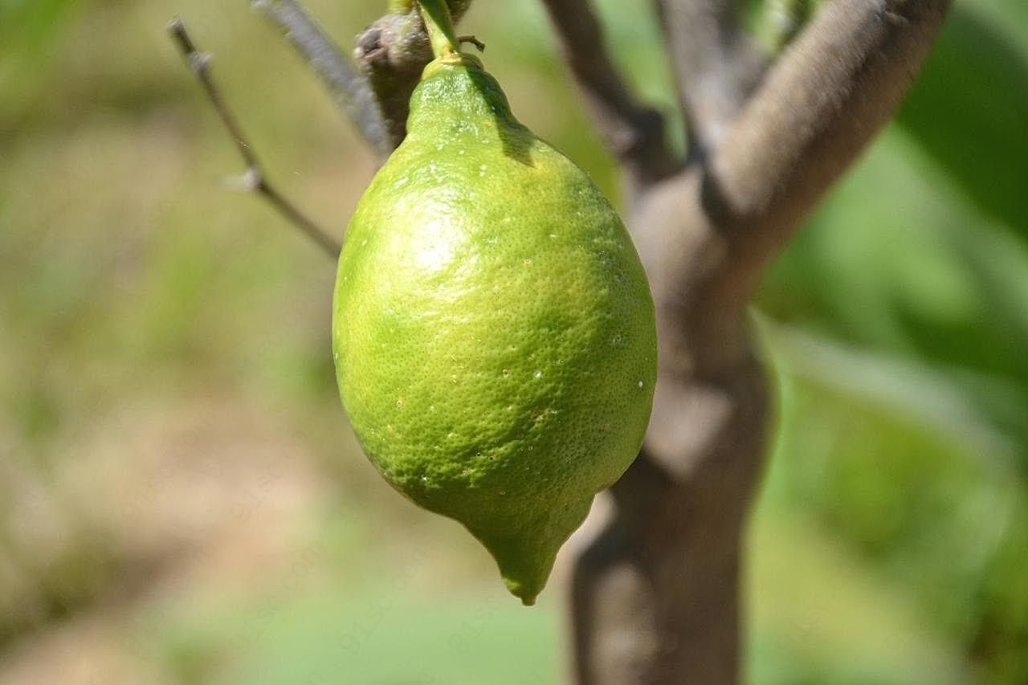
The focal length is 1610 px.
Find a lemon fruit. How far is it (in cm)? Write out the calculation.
Pixel: (492, 326)
Edge pixels: (447, 59), (533, 597)
Span in the image = √((533 − 447)² + (597 − 59)²) = 545 px
Physical span ≈ 10.0 cm
Depth = focal length × physical span / span in the image = 1610 × 10.0 / 545 = 29.5 cm
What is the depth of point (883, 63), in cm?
31.8
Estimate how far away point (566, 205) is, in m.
0.299
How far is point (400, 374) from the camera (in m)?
0.294
